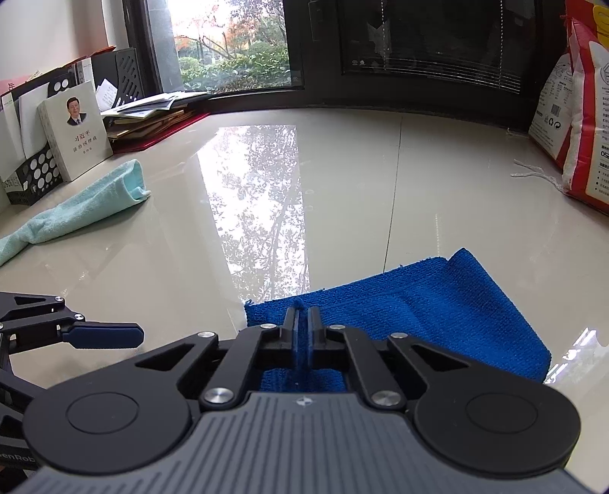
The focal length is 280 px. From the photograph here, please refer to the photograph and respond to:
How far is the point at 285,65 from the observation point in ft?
2.368

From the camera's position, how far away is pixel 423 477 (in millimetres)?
32

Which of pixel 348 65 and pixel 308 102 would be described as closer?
pixel 348 65

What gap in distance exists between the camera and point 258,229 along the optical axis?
28.7 cm

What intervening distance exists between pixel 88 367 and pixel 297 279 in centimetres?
19.0

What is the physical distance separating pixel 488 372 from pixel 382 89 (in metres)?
0.738

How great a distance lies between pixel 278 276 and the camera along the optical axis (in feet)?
0.756

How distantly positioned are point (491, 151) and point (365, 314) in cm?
45.4

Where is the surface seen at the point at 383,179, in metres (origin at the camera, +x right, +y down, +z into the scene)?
(0.104, -0.087, 0.349)

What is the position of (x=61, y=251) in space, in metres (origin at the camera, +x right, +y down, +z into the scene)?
(-0.334, 0.006, 0.292)

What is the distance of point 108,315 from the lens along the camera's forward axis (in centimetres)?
20.6

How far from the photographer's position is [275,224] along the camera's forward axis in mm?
289

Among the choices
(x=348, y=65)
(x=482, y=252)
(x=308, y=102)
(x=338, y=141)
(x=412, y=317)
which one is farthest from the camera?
(x=308, y=102)

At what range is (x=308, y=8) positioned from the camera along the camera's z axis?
0.516 metres

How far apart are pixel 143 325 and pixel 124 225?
18.9 cm

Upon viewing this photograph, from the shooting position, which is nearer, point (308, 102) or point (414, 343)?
point (414, 343)

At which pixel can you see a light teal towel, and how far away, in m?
(83,205), 0.319 m

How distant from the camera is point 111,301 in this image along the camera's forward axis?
220 millimetres
